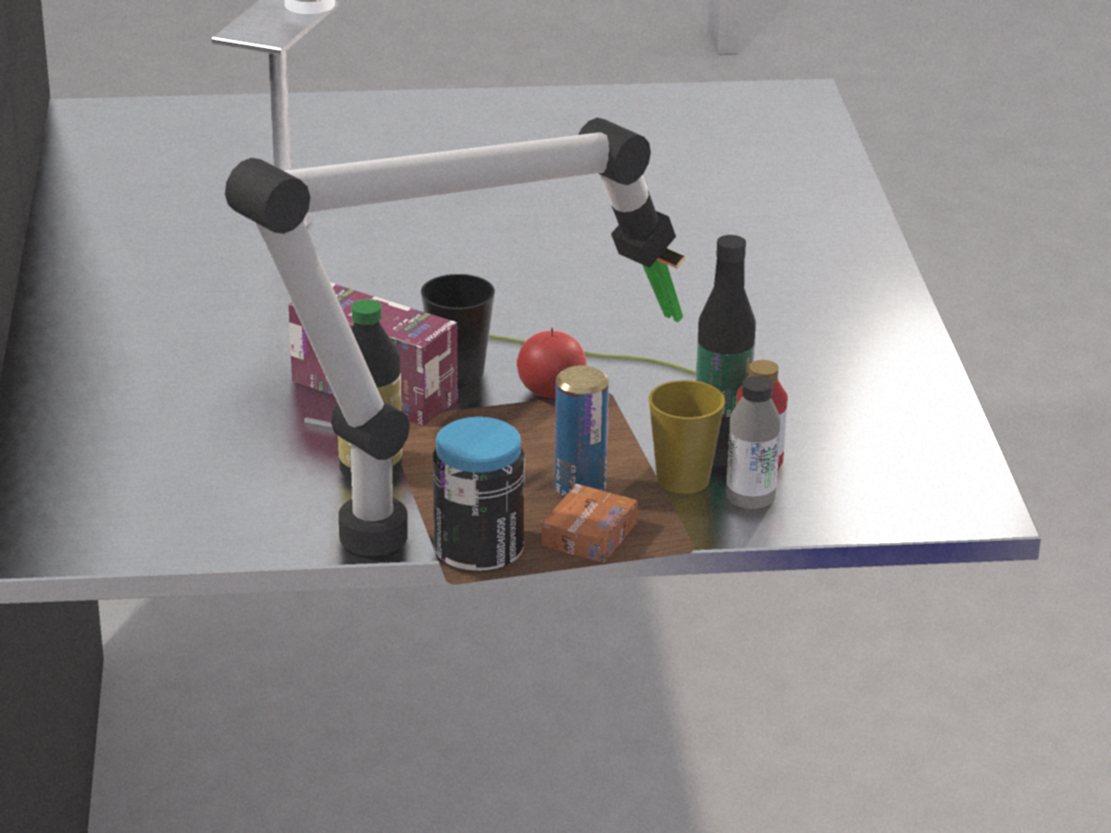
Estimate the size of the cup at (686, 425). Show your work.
Actual size ≈ 11.6 cm
Edge pixels: (686, 380), (686, 492)
Size in the image = 492 - 380 = 112 px
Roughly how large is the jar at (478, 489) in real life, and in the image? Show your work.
Actual size ≈ 15.0 cm
Edge pixels: (478, 417), (478, 571)
Size in the image = 571 - 417 = 154 px
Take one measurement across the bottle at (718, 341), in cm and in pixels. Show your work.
Actual size ≈ 5.9 cm
Edge pixels: (697, 340), (754, 343)
Size in the image = √((754 - 697)² + (343 - 340)²) = 57 px
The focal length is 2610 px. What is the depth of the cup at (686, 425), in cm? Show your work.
Distance = focal length × actual size / size in the image = 2610 × 11.6 / 112 = 270.3 cm
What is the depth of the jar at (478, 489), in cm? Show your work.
Distance = focal length × actual size / size in the image = 2610 × 15.0 / 154 = 254.2 cm
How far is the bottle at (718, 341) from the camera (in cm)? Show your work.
Distance = focal length × actual size / size in the image = 2610 × 5.9 / 57 = 270.2 cm
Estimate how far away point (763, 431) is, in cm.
261.0
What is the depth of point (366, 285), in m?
3.055
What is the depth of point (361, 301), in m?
2.626
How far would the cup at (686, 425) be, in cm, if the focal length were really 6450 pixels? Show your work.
Distance = focal length × actual size / size in the image = 6450 × 11.6 / 112 = 668.0 cm
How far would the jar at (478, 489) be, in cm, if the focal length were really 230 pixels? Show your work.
Distance = focal length × actual size / size in the image = 230 × 15.0 / 154 = 22.4 cm
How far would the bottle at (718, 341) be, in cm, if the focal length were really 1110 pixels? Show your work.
Distance = focal length × actual size / size in the image = 1110 × 5.9 / 57 = 114.9 cm
